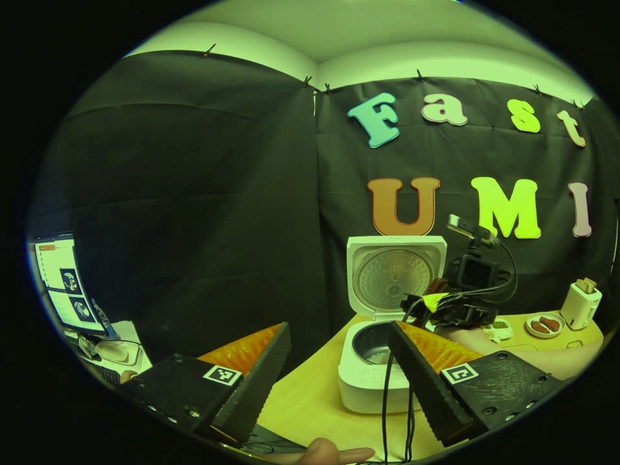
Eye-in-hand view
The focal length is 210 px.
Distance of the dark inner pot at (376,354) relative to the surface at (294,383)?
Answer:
217 mm
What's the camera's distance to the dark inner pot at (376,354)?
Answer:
407 mm
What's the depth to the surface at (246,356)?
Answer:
92 mm
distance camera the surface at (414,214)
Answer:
780 mm
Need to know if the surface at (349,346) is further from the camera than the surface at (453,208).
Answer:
no
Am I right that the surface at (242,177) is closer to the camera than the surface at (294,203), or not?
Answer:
yes
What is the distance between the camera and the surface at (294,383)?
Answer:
336 mm
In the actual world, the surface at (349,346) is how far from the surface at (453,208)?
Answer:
709 mm
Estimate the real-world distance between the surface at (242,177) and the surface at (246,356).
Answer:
745 mm
